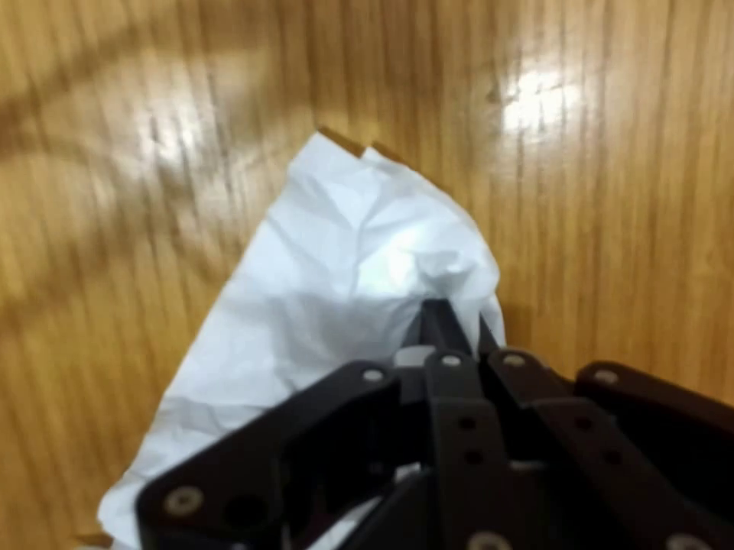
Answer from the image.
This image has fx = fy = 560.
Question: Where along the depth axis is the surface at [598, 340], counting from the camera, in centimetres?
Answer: 18.4 cm

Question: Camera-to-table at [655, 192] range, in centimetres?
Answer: 17.2 cm

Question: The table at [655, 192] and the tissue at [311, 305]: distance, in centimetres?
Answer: 10.8 cm

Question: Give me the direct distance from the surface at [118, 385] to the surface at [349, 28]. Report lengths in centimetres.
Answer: 12.6 cm

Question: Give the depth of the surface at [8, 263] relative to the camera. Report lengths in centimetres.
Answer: 15.8 cm

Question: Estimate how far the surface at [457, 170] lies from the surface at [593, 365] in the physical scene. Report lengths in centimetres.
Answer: 6.6 cm

